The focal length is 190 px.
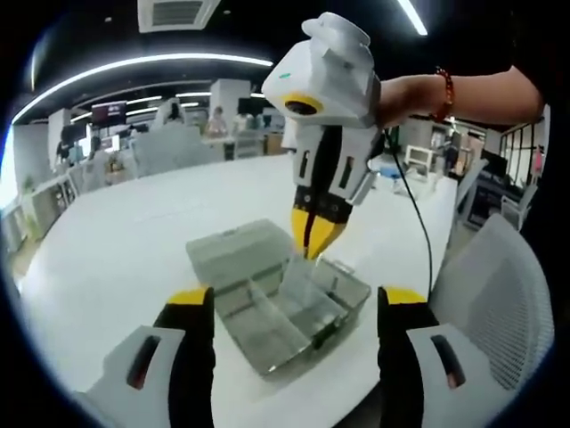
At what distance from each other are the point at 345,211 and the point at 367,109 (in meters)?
0.08

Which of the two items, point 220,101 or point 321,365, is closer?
point 321,365

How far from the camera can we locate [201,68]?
3229 millimetres

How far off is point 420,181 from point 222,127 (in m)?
3.38

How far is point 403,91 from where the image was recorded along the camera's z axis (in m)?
0.14

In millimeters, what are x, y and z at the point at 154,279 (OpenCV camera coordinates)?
(-235, 121, 241)

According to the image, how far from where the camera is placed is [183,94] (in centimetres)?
352.4

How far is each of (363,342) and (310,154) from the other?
225 mm

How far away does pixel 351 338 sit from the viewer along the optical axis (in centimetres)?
18.6

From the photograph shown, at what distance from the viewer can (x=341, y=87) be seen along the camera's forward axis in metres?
0.09

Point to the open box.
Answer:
[275,299]

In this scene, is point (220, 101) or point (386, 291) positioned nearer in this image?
point (386, 291)

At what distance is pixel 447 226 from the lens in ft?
1.46

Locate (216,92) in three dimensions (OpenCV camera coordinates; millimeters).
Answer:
(-1815, -2761, 3656)

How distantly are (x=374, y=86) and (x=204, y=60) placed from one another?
15.585ft

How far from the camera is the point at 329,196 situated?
154 millimetres

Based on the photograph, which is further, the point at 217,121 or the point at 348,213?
the point at 217,121

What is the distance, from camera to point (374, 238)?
0.40 meters

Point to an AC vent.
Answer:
(174, 13)
